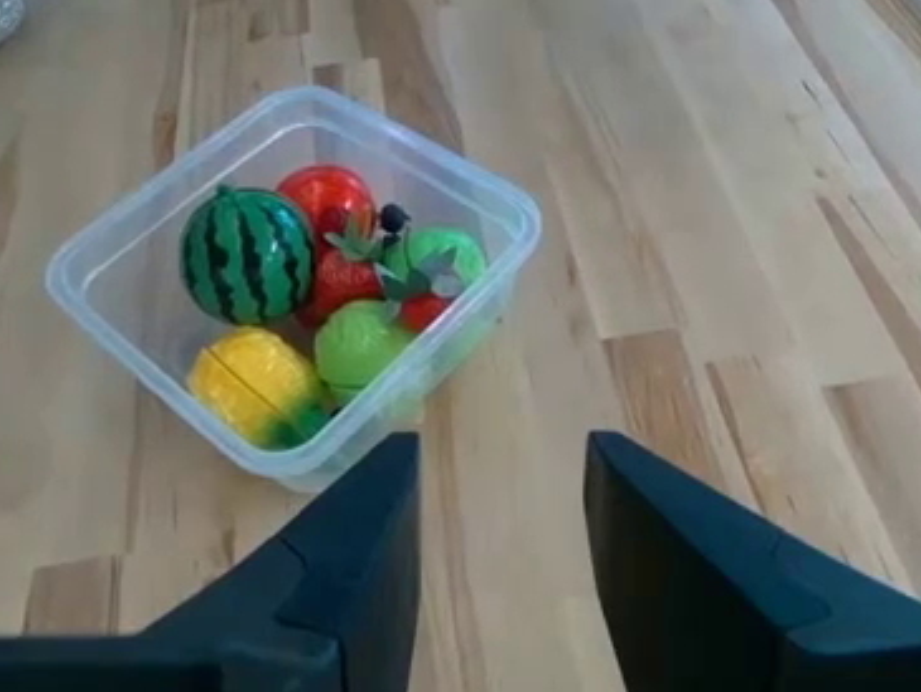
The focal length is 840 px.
Which side edge, right or left, could the dark-striped watermelon reach with the shorter sideways trip?
A. right
B. left

B.

If I poke the dark-striped watermelon on its left side, will it slide toward the centre of the photo?
A. yes
B. no

A.

